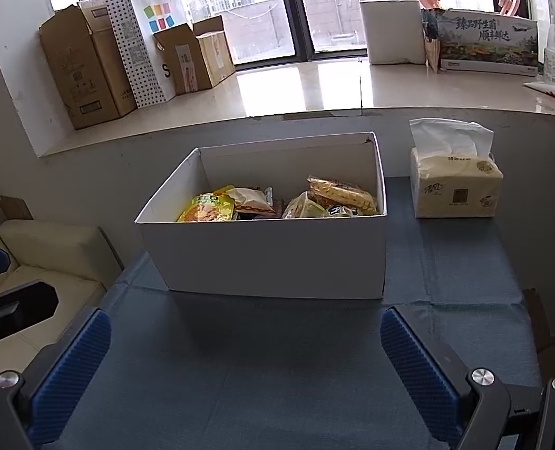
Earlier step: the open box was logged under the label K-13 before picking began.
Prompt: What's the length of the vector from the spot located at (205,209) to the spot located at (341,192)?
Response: around 7.5 inches

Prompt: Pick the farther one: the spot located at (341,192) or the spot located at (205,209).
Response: the spot located at (205,209)

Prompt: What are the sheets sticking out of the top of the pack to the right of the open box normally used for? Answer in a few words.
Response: wiping hands or surfaces

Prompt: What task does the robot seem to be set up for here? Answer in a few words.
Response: picking packets from a box

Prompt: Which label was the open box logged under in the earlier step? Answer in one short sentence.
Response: The box was logged under the label K-13.

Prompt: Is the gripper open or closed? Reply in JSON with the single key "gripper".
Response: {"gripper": "open"}

